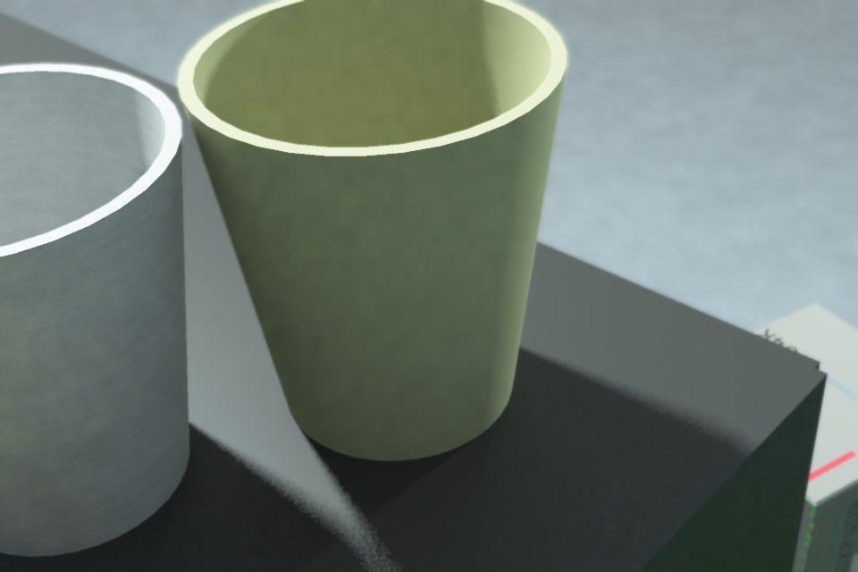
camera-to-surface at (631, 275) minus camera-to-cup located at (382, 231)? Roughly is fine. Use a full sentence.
The range offset of the surface at (631, 275) beyond the cup located at (382, 231) is 170cm.
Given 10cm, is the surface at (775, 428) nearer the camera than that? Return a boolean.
false
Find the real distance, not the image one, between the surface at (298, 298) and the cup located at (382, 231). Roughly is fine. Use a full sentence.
The actual distance between the surface at (298, 298) and the cup located at (382, 231) is close to 3cm.
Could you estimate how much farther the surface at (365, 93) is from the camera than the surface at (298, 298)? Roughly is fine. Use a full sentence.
The surface at (365, 93) is more remote from the camera than the surface at (298, 298) by 4cm.
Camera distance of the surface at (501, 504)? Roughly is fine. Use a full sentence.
The surface at (501, 504) is at a depth of 27cm.
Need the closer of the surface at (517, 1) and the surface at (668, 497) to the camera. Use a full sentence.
Looking at the surface at (517, 1) and the surface at (668, 497), what sits nearer the lens is the surface at (668, 497).
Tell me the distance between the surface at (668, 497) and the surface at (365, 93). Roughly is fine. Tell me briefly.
Straight-line distance, the surface at (668, 497) to the surface at (365, 93): 12cm.
